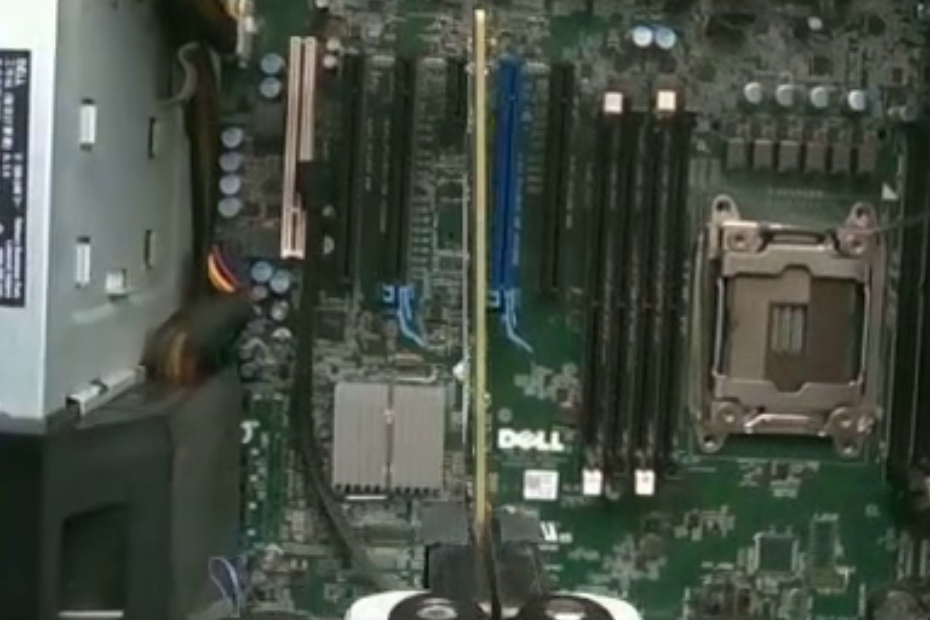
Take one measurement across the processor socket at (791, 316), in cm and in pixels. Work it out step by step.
Real size ≈ 8.3 cm
Endpoints: (786, 435), (795, 227)
Apparent size = sqrt((795 - 786)^2 + (435 - 227)^2) = 208 px
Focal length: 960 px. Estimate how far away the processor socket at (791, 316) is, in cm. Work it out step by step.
Distance = focal length * real size / apparent size = 960 * 8.3 / 208 = 38.3 cm
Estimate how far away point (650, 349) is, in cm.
38.0
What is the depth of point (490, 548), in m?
0.136
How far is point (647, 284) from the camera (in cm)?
38.0
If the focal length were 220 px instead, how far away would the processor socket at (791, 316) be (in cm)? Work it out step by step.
Distance = focal length * real size / apparent size = 220 * 8.3 / 208 = 8.8 cm
